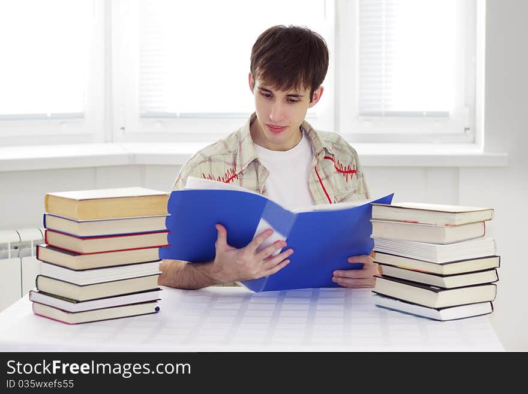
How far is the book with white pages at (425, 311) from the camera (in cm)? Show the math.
Edge pixels: (375, 305), (493, 311)
Actual span ≈ 17.5 cm
Span in the image = √((493 − 375)² + (311 − 305)²) = 118 px
Focal length ≈ 1520 px
Depth = focal length × actual span / span in the image = 1520 × 17.5 / 118 = 225.4 cm
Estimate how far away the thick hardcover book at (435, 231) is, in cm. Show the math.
Edge pixels: (372, 231), (485, 233)
Actual span ≈ 16.8 cm
Span in the image = √((485 − 372)² + (233 − 231)²) = 113 px
Depth = focal length × actual span / span in the image = 1520 × 16.8 / 113 = 226.0 cm
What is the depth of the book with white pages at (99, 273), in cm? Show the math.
Edge pixels: (37, 272), (159, 273)
Actual span ≈ 18.0 cm
Span in the image = √((159 − 37)² + (273 − 272)²) = 122 px
Depth = focal length × actual span / span in the image = 1520 × 18.0 / 122 = 224.3 cm
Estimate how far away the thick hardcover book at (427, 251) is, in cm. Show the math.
Edge pixels: (374, 251), (496, 250)
Actual span ≈ 18.1 cm
Span in the image = √((496 − 374)² + (251 − 250)²) = 122 px
Depth = focal length × actual span / span in the image = 1520 × 18.1 / 122 = 225.5 cm
